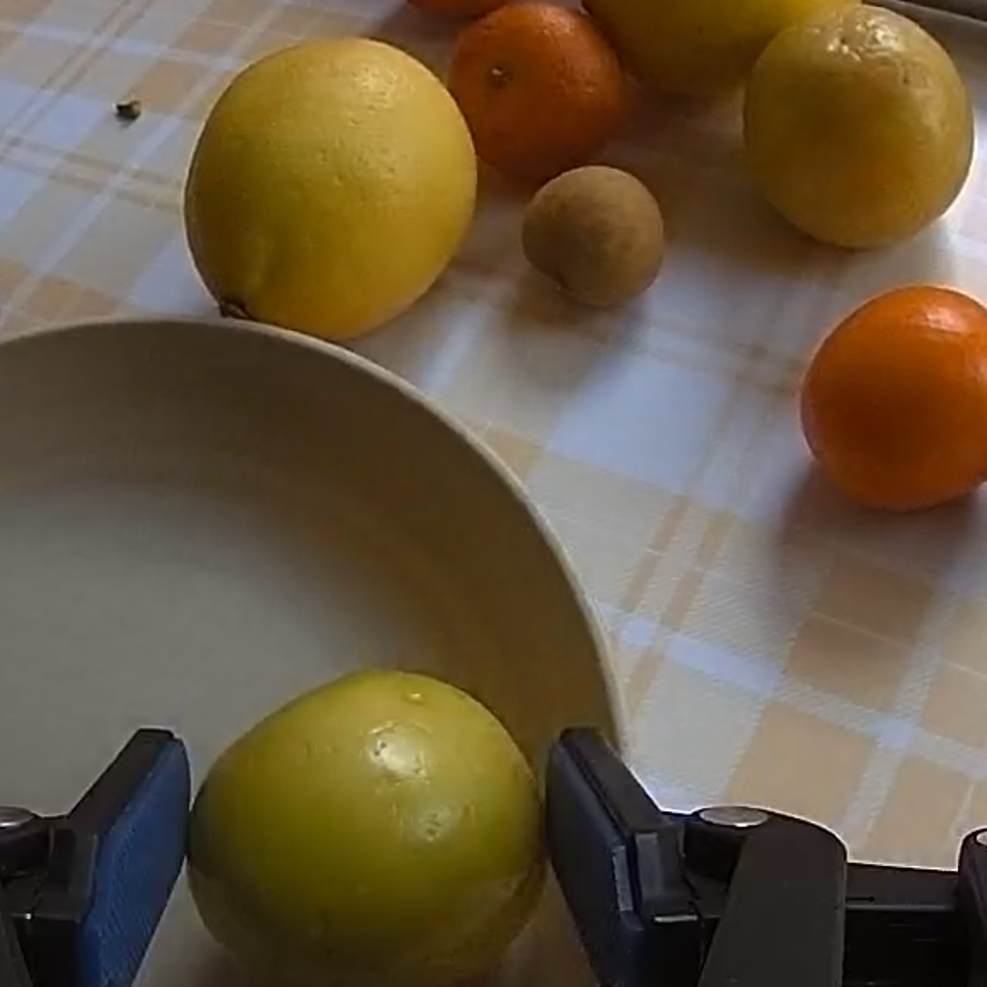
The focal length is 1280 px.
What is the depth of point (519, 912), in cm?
13.3
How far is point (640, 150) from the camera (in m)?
0.269
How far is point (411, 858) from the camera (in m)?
0.127
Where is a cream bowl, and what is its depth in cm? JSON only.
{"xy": [121, 449], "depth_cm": 24.0}
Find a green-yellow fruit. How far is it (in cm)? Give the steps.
Location: (369, 832)
Endpoints: (219, 941), (523, 753)
Size in pixels = √((523 − 219)² + (941 − 753)²) = 357 px
Physical size ≈ 3.9 cm
Distance from the camera = focal length × physical size / size in pixels = 1280 × 3.9 / 357 = 14.0 cm
